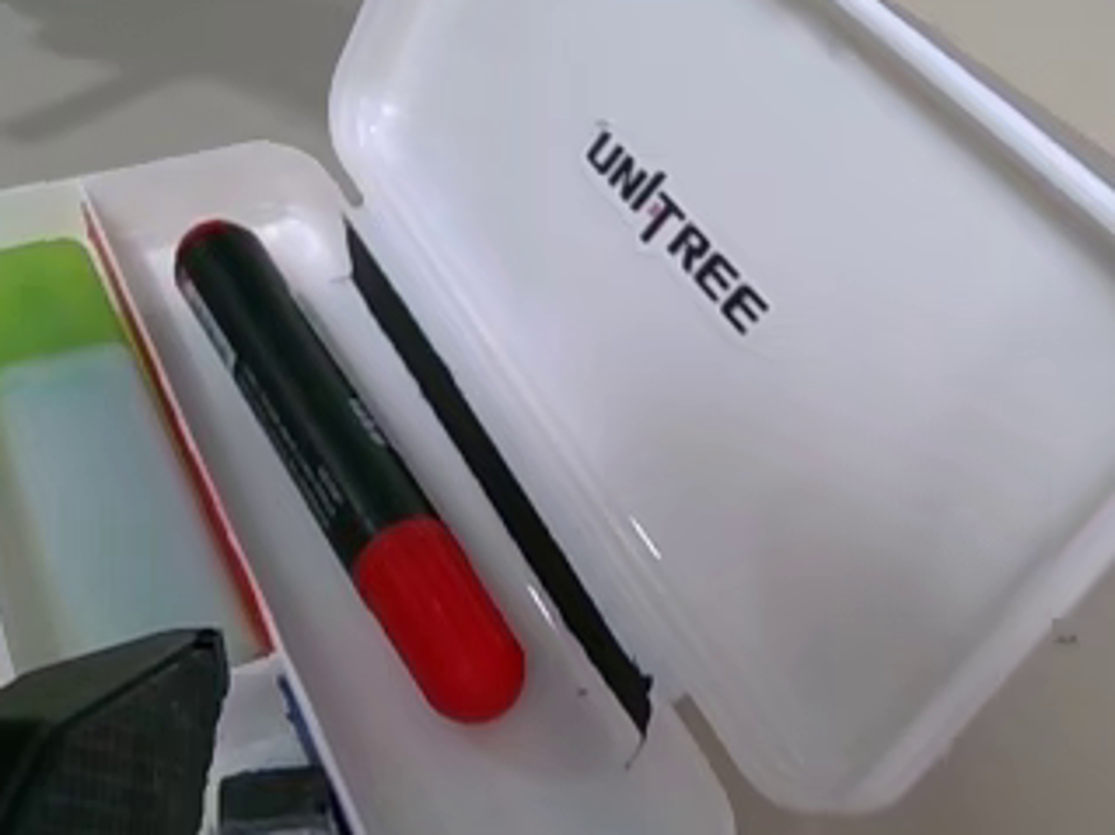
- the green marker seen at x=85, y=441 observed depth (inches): 10
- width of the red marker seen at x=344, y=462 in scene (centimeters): 2
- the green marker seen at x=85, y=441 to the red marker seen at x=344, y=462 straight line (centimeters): 5
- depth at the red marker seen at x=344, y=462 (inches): 10
